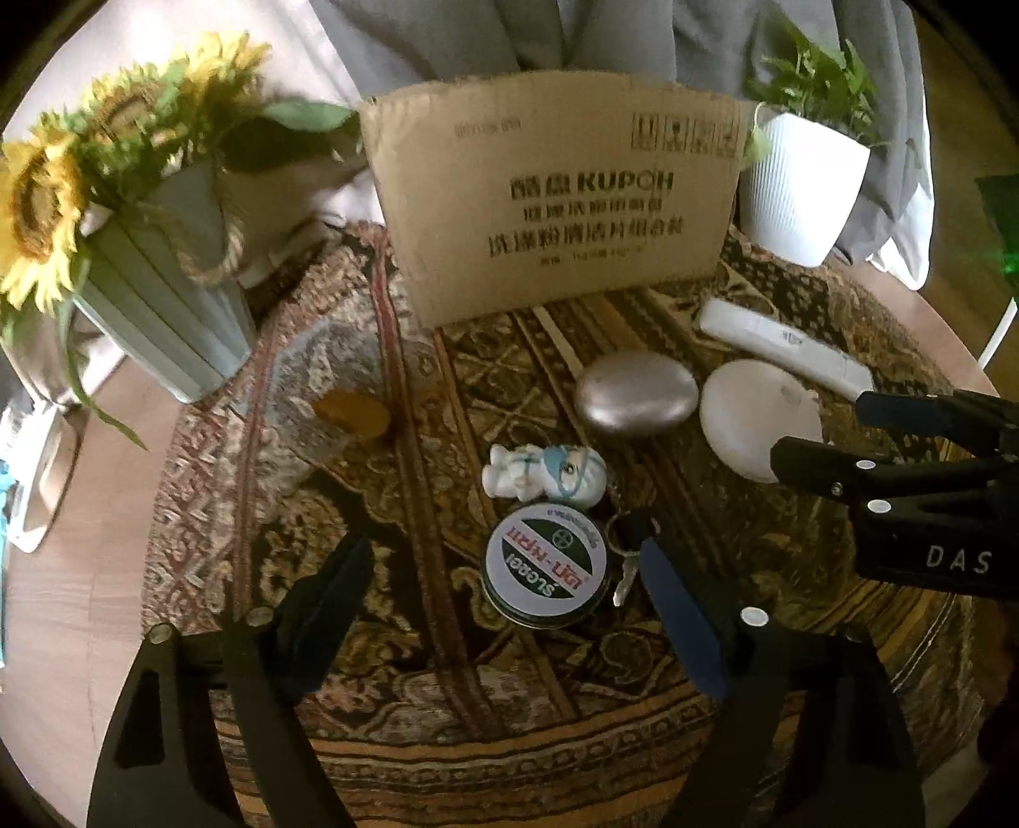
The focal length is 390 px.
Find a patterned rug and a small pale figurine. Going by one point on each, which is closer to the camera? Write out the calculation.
Patterned rug: pixel (447, 714), depth ≈ 11.7 cm
Small pale figurine: pixel (571, 476), depth ≈ 15.0 cm
Comparison: 11.7 < 15.0
Closer: patterned rug
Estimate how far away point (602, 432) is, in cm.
17.2
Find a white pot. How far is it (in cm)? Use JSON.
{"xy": [797, 197], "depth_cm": 22.8}
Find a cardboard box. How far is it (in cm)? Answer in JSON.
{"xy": [528, 188], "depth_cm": 17.9}
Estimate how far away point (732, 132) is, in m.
0.156
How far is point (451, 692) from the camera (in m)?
0.122
